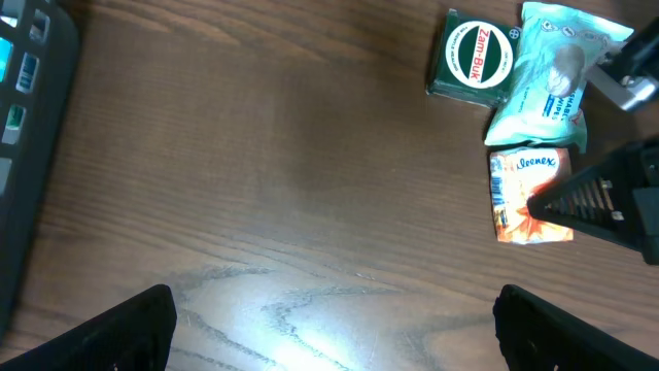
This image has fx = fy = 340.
### Gripper yanks the black barcode located at [497, 181] sideways, camera view: which way does it go, left or right?
left

### In the camera image, if the gripper moves a little to the right, is it moving away from or toward the black barcode located at [497, 181]?
toward

### Tapping the dark green box located at [475, 53] on its right edge sends it which way, away from the centre or toward the centre of the image?
toward the centre

